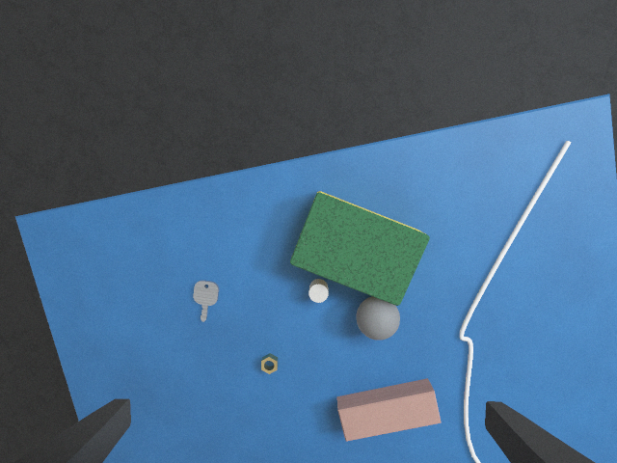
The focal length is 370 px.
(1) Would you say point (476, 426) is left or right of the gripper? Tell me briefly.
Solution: To center on point (476, 426), the arm must translate right.
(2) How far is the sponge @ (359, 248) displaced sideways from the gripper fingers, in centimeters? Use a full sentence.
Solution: The lateral shift required before the jaws line up with the sponge @ (359, 248) is 4.4 cm right.
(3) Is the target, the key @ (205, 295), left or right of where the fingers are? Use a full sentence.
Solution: Horizontally, the key @ (205, 295) is offset from the gripper to the left.
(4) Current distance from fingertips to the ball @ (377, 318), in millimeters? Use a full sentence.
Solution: Distance from the claw tips to the ball @ (377, 318) is estimated at 226 mm.
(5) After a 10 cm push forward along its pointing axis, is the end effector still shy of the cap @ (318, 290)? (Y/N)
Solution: Y
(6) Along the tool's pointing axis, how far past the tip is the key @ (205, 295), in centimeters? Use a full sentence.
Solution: The forward distance from the fingertips along the gripper's axis to the key @ (205, 295) is 25.4 cm.
